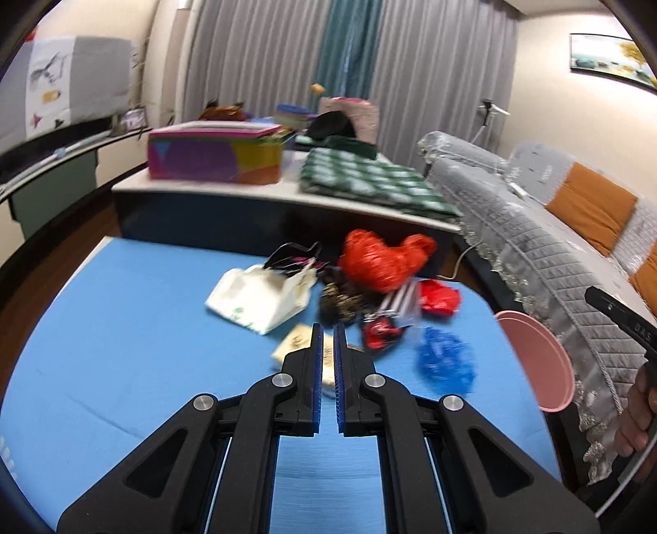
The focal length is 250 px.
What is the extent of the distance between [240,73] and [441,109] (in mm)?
1754

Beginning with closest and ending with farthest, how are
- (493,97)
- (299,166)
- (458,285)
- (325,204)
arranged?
(325,204), (458,285), (299,166), (493,97)

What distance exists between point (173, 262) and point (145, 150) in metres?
1.59

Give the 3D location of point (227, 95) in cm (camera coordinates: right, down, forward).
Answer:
(-85.3, -145.8, 164.4)

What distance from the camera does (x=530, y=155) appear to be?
4.140ft

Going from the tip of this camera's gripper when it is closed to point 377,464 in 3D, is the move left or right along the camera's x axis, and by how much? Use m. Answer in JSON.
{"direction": "right", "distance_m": 0.042}

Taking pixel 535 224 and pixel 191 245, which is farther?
pixel 535 224

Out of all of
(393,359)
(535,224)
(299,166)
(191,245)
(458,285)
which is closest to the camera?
(393,359)

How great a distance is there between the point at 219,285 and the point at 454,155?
1.75m

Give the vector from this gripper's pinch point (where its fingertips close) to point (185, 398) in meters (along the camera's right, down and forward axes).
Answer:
(-0.133, 0.086, 0.054)

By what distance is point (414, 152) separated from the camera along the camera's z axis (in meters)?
1.99

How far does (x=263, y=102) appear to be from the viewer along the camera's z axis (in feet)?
5.63

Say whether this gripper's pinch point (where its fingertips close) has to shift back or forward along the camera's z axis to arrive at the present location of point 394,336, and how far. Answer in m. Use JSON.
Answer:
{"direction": "forward", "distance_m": 0.143}

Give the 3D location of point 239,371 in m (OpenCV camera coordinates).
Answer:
(-0.088, 0.102, 0.224)

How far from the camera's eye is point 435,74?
1.55 metres

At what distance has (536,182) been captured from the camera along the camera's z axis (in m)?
1.20

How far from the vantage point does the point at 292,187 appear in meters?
0.37

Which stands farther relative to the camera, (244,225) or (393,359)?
(244,225)

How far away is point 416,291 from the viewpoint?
331mm

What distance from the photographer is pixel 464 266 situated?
43.98 inches

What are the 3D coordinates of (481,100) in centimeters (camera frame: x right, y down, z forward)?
(140.7, -154.4, 162.2)

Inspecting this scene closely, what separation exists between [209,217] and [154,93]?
1772 millimetres

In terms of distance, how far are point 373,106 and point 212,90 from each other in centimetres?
171.1

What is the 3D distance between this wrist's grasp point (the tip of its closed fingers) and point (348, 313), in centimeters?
16.1

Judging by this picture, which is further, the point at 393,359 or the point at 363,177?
the point at 363,177

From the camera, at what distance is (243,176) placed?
1.133 feet

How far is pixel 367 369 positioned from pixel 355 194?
30.3 centimetres
